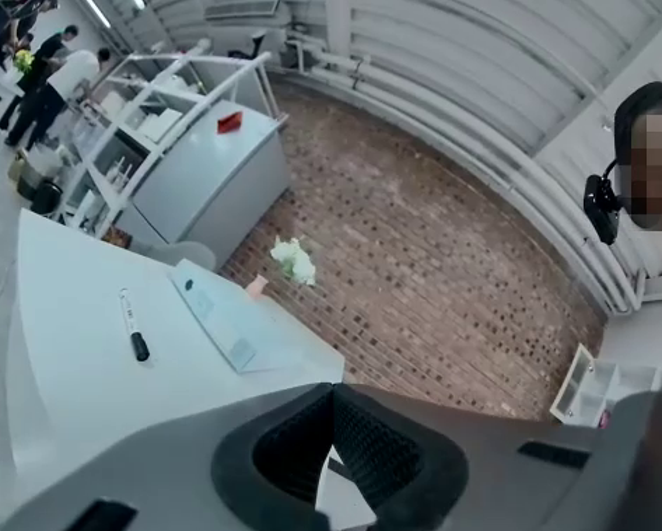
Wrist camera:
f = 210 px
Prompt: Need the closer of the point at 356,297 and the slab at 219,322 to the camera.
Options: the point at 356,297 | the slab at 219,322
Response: the slab at 219,322

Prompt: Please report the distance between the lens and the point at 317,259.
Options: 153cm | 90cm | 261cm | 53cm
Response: 153cm

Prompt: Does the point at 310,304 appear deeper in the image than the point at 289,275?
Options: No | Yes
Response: Yes

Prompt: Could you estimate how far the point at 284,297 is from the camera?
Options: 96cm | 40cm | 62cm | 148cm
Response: 148cm

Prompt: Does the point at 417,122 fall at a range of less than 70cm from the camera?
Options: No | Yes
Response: No

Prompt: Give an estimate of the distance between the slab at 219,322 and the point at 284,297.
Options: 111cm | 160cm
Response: 111cm

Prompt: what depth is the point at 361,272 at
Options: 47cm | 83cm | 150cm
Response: 150cm

